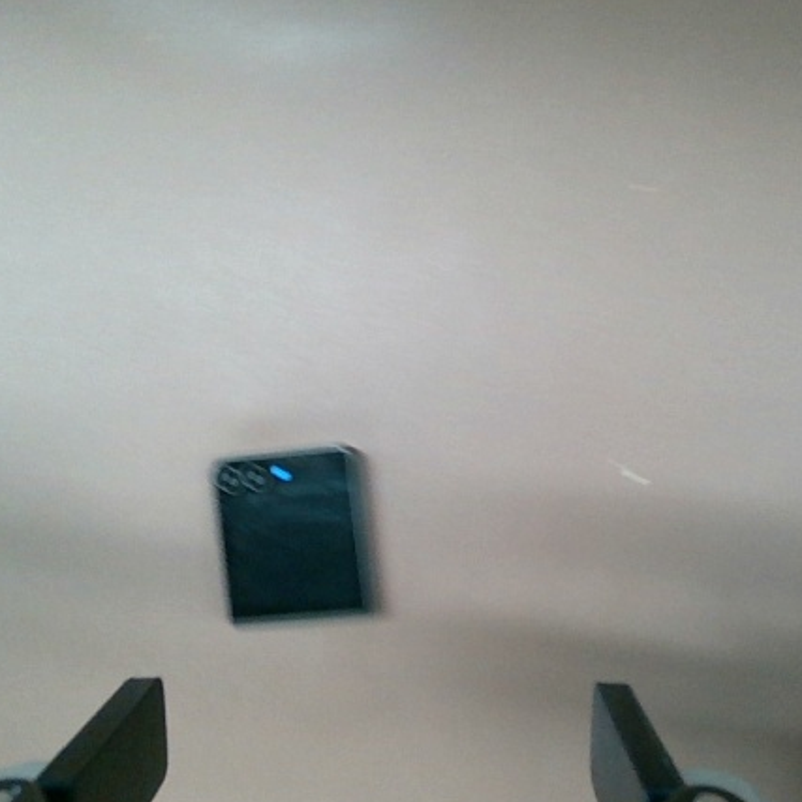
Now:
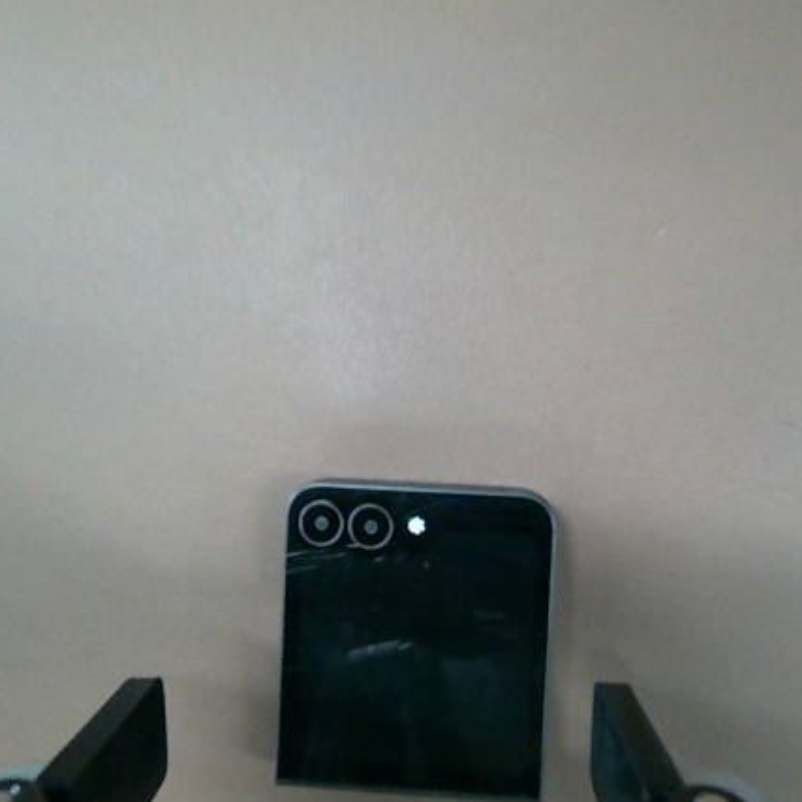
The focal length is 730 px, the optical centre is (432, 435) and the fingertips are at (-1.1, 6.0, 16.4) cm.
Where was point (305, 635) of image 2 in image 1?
[230, 544]
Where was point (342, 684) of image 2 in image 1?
[255, 568]
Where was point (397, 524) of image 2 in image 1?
[269, 475]
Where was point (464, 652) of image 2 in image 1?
[317, 541]
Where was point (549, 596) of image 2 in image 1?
[350, 497]
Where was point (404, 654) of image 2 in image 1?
[286, 546]
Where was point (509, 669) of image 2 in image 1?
[339, 543]
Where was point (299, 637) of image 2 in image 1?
[228, 545]
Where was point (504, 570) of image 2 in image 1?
[330, 492]
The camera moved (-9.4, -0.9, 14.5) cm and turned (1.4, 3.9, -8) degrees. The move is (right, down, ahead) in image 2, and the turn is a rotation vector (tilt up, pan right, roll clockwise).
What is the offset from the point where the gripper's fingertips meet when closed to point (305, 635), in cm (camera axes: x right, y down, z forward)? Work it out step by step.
In image 1: (230, 544)
Lens distortion: small
With the camera's turn undone = (230, 544) rotated by (-1.4, -3.9, 8) degrees = (160, 531)
Shift in x = 160 - 305 = -145 px
Pixels from centre = 160 - 432 = -272 px
Depth = (focal length * move right - pixels from centre * move ahead) / shift = (730 * (-9.4) - (-272) * 14.5) / (-145) = (-6862 - (-3944)) / (-145) = -2918 / (-145) = 20.1 cm
Right of the camera = (x - centre x) * depth / focal length = (305 - 432) * 20.1 / 730 = -3.5 cm
Down from the camera = (y - centre y) * depth / focal length = (635 - 435) * 20.1 / 730 = 5.5 cm
Offset = (right, down, depth) - fingertips = (-3.5, 5.5, 20.1) - (-1.1, 6.0, 16.4) = (-2.4, -0.5, 3.7) cm
Between the fingers? no
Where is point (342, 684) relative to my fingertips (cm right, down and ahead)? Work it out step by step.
In image 1: (255, 568)
Lens distortion: small
With the camera's turn undone = (255, 568) rotated by (-1.4, -3.9, 8) degrees = (182, 559)
Shift in x = 182 - 342 = -160 px
Pixels from centre = 182 - 432 = -250 px
Depth = (focal length * move right - pixels from centre * move ahead) / shift = (730 * (-9.4) - (-250) * 14.5) / (-160) = (-6862 - (-3625)) / (-160) = -3237 / (-160) = 20.2 cm
Right of the camera = (x - centre x) * depth / focal length = (342 - 432) * 20.2 / 730 = -2.5 cm
Down from the camera = (y - centre y) * depth / focal length = (684 - 435) * 20.2 / 730 = 6.9 cm
Offset = (right, down, depth) - fingertips = (-2.5, 6.9, 20.2) - (-1.1, 6.0, 16.4) = (-1.4, 0.9, 3.8) cm
Between the fingers? no
